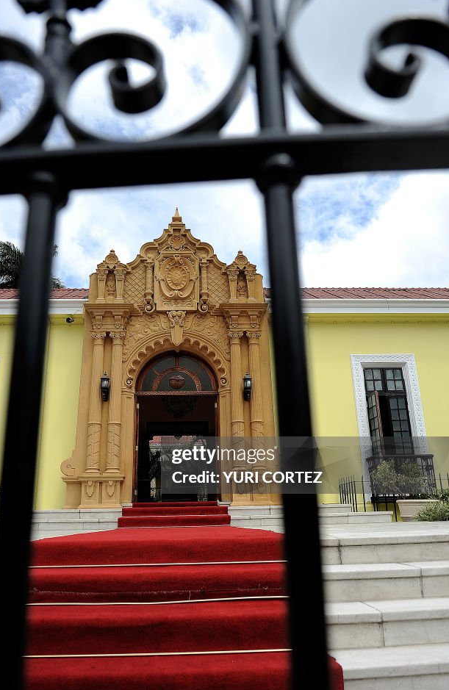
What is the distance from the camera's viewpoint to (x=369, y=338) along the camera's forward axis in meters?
11.1

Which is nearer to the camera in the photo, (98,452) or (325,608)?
(325,608)

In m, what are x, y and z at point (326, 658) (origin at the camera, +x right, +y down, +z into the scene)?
(0.16, 0.48, 0.79)

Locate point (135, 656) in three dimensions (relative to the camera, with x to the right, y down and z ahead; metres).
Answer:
(-0.46, 1.61, 2.62)

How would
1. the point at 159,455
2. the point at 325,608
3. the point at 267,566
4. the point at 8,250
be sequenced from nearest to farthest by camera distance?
1. the point at 325,608
2. the point at 267,566
3. the point at 159,455
4. the point at 8,250

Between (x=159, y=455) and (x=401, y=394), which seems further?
(x=159, y=455)

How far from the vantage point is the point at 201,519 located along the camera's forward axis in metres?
7.64

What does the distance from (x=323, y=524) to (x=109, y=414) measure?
15.6 ft

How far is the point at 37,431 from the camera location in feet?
2.83

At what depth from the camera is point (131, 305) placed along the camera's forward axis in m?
10.4

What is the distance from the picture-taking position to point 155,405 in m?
11.0

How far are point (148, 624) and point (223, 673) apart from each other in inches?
22.7

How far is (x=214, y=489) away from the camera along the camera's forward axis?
10297 mm

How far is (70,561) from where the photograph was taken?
388cm

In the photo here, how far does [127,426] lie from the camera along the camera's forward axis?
10.0m

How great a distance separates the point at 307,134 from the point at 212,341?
960 centimetres

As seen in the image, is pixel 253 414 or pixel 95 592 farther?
pixel 253 414

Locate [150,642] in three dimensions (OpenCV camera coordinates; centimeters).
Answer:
(-40, 161, 275)

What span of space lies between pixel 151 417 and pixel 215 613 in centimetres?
858

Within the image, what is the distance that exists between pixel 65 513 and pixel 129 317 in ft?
13.8

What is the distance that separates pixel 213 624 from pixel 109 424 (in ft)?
24.1

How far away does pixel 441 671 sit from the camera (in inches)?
97.9

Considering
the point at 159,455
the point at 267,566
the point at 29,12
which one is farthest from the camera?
the point at 159,455
